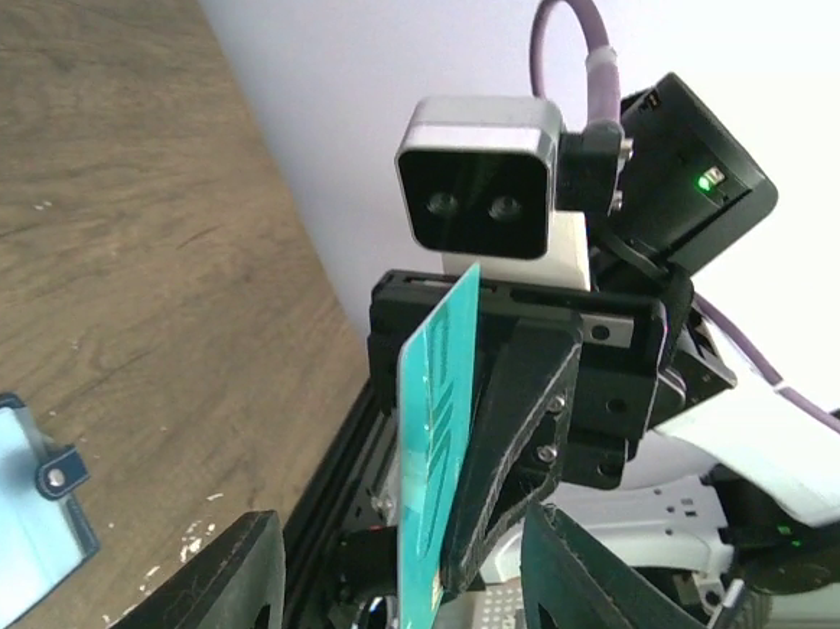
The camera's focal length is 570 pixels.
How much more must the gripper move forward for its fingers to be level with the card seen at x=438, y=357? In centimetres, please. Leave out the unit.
2.4
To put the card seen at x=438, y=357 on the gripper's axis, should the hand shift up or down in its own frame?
up
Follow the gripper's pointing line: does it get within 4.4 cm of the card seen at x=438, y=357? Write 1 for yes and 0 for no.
1
